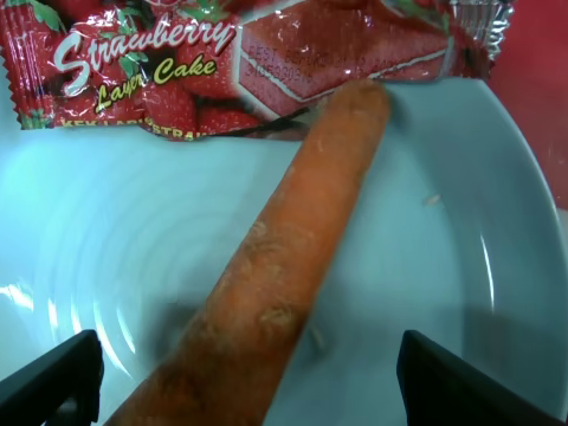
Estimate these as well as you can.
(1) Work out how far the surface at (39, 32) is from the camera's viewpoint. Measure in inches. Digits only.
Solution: 4.1
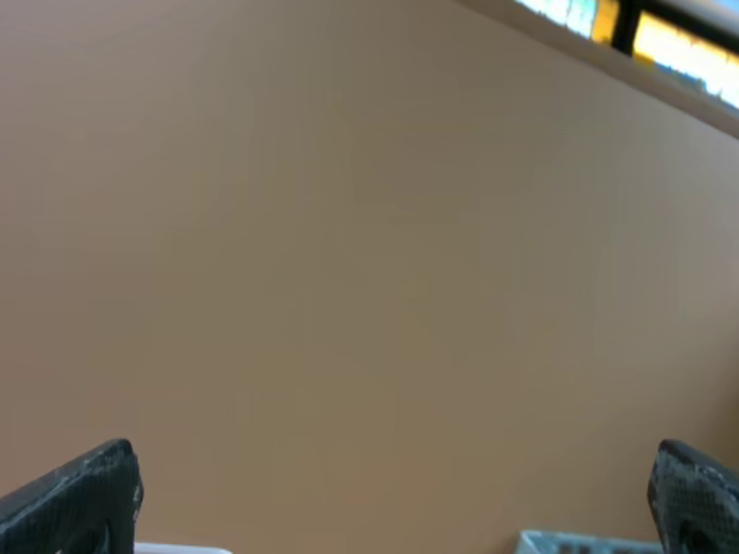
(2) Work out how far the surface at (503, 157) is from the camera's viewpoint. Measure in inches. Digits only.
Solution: 26.5
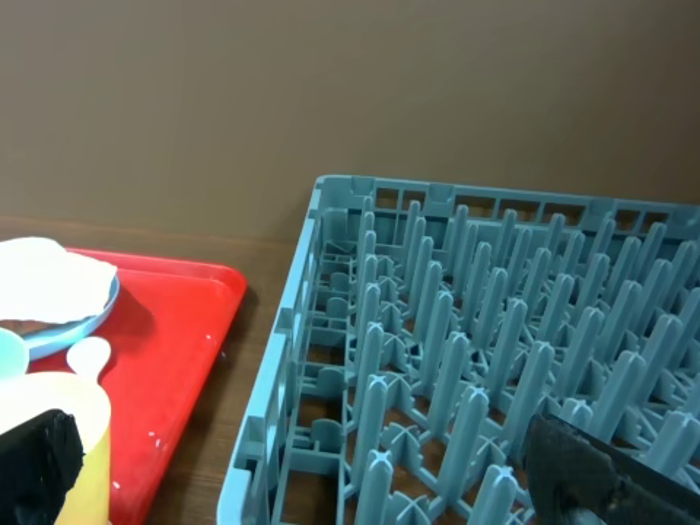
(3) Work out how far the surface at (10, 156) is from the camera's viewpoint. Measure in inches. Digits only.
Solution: 23.3
